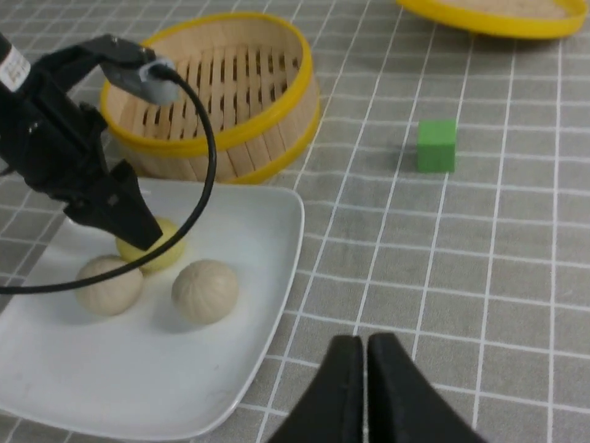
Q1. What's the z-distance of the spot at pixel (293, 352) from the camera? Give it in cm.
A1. 43.1 cm.

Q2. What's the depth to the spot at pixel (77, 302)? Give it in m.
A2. 0.506 m.

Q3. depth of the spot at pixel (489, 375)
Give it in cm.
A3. Close to 38.7 cm.

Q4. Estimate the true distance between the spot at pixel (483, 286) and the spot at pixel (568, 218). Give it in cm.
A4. Just about 10.2 cm.

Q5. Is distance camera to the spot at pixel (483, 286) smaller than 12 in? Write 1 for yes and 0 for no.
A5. 0

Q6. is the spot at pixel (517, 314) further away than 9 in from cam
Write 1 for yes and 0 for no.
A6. 1

